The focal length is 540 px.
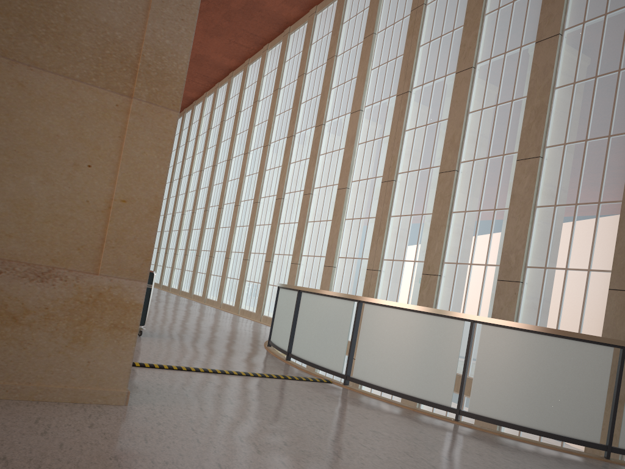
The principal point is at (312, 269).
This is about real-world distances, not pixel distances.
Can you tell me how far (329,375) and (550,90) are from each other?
43.9 feet

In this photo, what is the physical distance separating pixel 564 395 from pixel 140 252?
254 inches

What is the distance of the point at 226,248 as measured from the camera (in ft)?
117

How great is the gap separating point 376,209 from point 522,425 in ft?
46.3

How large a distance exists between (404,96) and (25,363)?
18.3 metres

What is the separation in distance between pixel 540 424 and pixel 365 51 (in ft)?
66.0

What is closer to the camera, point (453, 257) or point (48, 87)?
point (48, 87)

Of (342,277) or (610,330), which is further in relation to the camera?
(342,277)

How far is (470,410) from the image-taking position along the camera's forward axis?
8.72 m

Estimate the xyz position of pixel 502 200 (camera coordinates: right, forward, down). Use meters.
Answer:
(5.62, 15.96, -2.05)

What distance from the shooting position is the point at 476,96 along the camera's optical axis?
17.7 m

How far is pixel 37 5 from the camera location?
573 centimetres

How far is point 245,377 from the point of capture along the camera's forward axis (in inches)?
377

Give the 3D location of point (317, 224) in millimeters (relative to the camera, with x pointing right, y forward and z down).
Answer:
(246, 25627, -2158)

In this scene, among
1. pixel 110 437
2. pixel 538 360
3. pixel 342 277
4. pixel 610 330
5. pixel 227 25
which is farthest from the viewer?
pixel 227 25

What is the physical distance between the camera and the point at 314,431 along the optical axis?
6636mm

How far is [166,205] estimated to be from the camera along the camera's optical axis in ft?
173

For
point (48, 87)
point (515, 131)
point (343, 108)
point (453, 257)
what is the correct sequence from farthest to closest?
point (343, 108), point (453, 257), point (515, 131), point (48, 87)

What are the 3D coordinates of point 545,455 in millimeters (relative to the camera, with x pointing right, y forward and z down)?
(3267, 7559, 2592)

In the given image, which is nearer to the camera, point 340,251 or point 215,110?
point 340,251

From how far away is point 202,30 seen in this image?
35333 millimetres

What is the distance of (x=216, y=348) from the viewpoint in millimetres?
12686

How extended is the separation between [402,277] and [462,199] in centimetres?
360
